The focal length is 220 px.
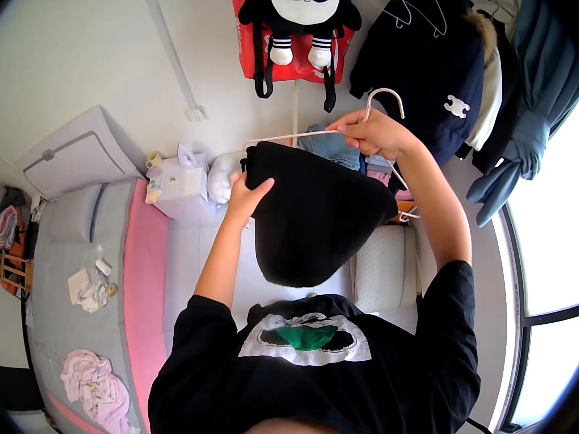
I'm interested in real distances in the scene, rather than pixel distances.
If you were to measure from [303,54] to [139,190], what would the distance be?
4.141 feet

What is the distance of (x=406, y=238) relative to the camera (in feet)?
4.48

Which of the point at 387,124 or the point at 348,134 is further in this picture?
the point at 348,134

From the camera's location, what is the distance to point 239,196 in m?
0.40

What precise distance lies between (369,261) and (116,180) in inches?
71.41

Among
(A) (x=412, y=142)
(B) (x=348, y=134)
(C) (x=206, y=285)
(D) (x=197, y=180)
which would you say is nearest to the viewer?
(A) (x=412, y=142)

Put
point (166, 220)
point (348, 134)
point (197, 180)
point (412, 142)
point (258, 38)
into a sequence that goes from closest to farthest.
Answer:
point (412, 142), point (348, 134), point (258, 38), point (197, 180), point (166, 220)

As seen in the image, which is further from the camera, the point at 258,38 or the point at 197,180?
the point at 197,180

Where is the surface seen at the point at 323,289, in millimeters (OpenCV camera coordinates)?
(234, 495, 1453)

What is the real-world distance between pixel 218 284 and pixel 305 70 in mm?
582

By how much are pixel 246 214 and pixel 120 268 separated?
1.12 metres

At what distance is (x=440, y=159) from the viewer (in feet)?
1.69

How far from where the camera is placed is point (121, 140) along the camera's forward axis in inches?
40.06

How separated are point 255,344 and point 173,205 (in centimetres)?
130.0

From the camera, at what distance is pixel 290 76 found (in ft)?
1.73

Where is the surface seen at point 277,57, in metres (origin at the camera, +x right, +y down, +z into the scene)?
(-0.025, -0.390, 0.439)

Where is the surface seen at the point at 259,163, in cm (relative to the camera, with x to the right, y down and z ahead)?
(-5.6, -10.0, 40.3)

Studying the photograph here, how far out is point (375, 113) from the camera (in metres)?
0.29

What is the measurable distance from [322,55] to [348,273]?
1316mm

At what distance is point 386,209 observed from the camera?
1.360ft

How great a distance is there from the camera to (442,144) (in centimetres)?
47.8

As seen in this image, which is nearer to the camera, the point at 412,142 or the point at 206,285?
the point at 412,142

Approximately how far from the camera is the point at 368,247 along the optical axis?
4.470 feet
